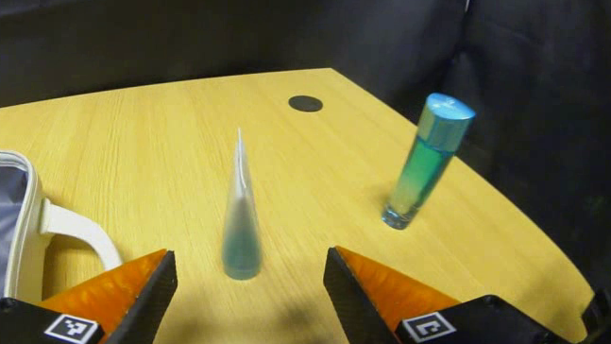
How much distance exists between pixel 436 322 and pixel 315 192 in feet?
0.755

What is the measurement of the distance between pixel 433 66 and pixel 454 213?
0.546m

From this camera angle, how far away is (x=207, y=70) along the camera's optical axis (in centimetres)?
47.8

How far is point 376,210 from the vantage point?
11.81 inches

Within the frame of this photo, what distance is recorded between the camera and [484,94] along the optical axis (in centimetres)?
62.4

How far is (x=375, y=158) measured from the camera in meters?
0.368

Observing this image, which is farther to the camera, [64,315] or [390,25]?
[390,25]

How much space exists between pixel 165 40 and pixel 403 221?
445 mm

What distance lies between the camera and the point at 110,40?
0.353m

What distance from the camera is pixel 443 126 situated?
0.679 ft

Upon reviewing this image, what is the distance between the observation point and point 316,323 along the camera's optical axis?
19.5 centimetres

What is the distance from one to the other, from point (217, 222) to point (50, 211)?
5.63 inches

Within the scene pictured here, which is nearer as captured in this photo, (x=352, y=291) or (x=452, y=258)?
(x=352, y=291)

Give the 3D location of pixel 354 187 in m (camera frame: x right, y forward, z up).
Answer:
(0.053, 0.319, -0.019)

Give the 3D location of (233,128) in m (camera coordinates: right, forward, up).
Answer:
(-0.091, 0.373, 0.063)

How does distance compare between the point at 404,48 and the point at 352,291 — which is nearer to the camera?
the point at 352,291

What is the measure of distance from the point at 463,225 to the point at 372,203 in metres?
0.111

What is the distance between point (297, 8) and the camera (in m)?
0.463

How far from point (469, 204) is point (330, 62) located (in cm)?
41.7

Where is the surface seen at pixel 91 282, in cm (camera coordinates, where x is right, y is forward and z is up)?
(-8.5, 9.5, -5.7)

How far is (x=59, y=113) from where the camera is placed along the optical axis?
1.107ft

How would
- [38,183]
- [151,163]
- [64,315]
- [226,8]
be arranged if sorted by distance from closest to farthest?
1. [64,315]
2. [38,183]
3. [151,163]
4. [226,8]

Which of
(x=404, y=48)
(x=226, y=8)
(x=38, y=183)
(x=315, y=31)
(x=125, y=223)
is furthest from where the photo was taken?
(x=404, y=48)
